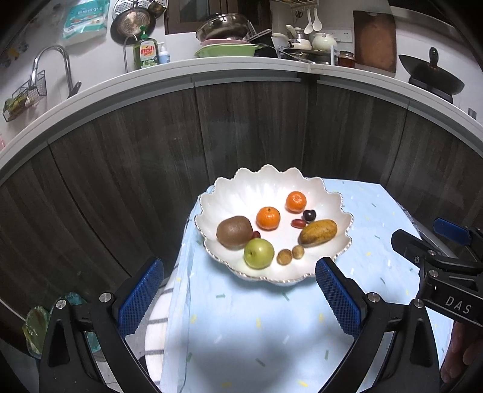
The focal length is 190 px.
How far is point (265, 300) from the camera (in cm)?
26.3
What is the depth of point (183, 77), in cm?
35.9
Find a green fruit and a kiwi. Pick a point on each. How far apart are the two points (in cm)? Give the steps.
Green fruit: pixel (259, 253), depth ≈ 27.7 cm
Kiwi: pixel (235, 231), depth ≈ 30.6 cm
Gap in the image plane ≈ 4.7 cm
Depth gap = 30.6 − 27.7 = 2.9 cm
Straight-line distance = √(gap in the image plane² + depth gap²) = √(4.7² + 2.9²) = 5.5 cm
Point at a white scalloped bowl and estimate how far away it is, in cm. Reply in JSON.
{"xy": [242, 195], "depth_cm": 41.6}
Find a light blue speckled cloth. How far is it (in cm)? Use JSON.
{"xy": [235, 335], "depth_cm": 22.0}
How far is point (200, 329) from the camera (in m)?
0.226
